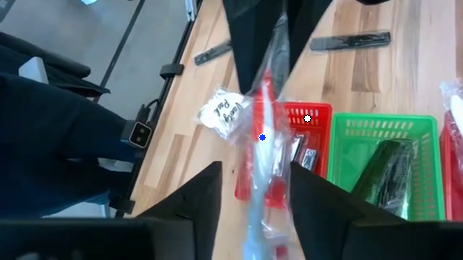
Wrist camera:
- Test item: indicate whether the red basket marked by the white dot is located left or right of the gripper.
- Right
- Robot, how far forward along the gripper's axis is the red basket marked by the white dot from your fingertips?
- 9.8 inches
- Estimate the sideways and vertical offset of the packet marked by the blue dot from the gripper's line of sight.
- Right 0.1 inches, up 0.8 inches
